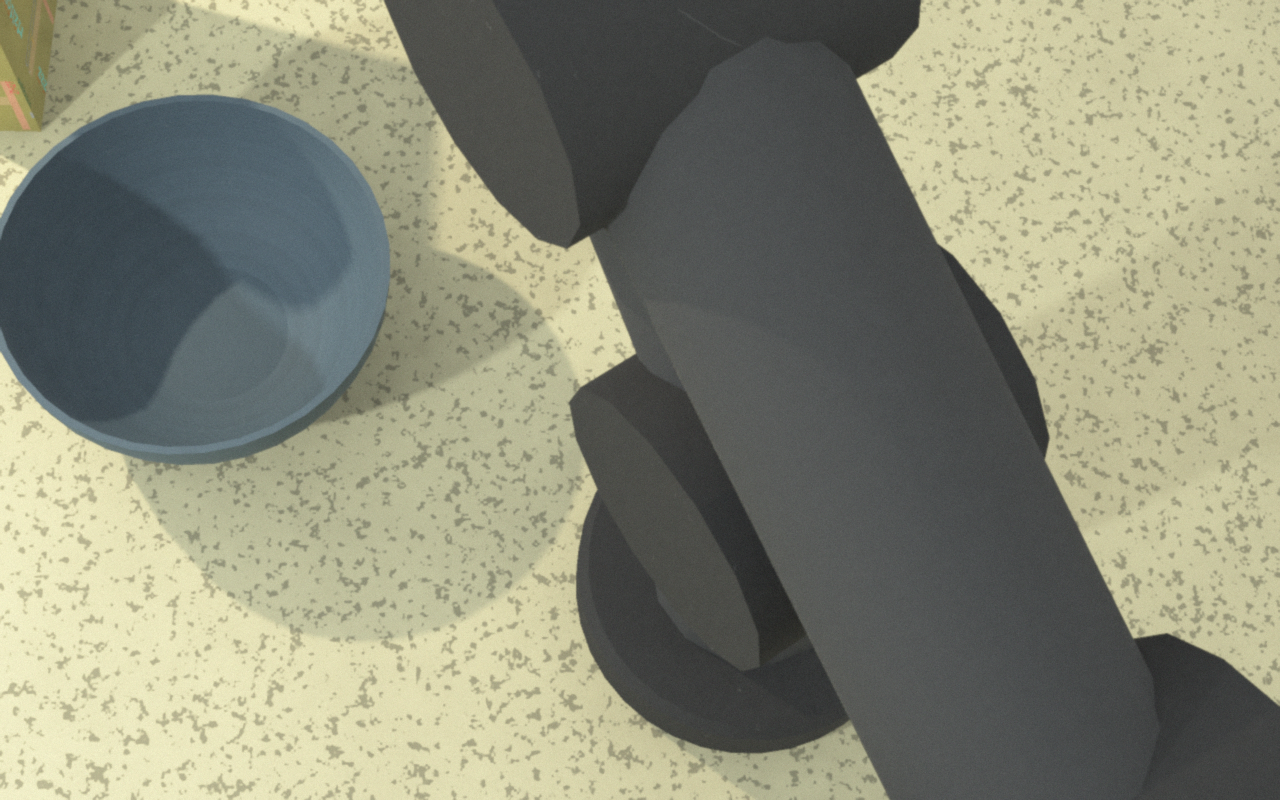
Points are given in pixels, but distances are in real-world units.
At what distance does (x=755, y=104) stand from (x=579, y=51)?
50 millimetres

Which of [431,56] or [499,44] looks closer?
[499,44]

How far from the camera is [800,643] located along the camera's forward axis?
703mm

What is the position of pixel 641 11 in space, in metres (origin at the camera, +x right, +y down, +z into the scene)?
(0.000, -0.097, 0.462)

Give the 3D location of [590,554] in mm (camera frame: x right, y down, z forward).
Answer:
(-19, 61, 730)

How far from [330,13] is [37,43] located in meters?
0.130

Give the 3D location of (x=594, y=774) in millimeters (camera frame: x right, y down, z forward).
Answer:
(-18, 148, 733)

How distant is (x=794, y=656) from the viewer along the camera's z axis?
720 millimetres

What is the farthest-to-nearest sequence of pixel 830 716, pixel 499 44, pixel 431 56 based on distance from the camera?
pixel 830 716 → pixel 431 56 → pixel 499 44

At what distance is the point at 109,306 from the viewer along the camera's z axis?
30.87 inches

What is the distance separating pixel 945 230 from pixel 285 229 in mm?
291

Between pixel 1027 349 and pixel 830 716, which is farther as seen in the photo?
pixel 1027 349

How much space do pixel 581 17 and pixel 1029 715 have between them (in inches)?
8.30

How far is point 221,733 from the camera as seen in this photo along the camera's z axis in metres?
0.730

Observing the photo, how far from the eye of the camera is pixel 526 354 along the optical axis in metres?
0.798

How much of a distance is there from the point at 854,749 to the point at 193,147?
1.211ft

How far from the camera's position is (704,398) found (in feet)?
1.650

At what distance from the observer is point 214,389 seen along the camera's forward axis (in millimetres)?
778

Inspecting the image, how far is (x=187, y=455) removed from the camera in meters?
0.702

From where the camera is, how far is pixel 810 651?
28.39 inches

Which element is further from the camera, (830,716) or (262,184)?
(262,184)

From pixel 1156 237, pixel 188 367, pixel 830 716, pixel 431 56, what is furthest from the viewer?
pixel 1156 237

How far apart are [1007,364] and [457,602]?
0.281m
